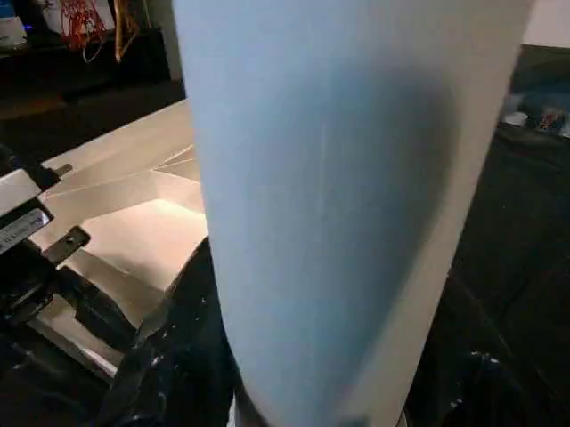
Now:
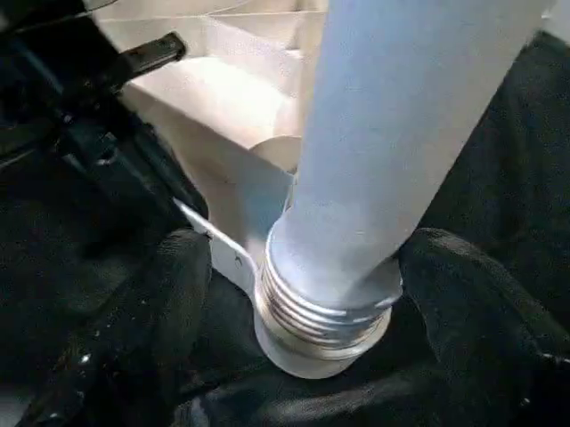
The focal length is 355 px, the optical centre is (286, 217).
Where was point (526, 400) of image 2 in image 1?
on the gripper
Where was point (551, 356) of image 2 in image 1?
on the gripper
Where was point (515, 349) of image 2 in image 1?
on the gripper
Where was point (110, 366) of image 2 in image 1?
on the gripper
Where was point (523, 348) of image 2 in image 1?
on the gripper
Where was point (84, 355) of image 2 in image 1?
on the gripper
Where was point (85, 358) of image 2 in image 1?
on the gripper
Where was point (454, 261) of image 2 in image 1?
on the gripper
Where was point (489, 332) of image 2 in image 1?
on the gripper
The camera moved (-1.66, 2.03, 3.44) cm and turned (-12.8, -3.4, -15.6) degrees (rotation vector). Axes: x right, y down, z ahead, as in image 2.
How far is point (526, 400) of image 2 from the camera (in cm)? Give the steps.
In image 1: it moves with the camera, so can't triangulate
Depth by eye ≈ 5.9 cm
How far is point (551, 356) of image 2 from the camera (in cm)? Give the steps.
In image 1: it moves with the camera, so can't triangulate
Depth by eye ≈ 5.7 cm
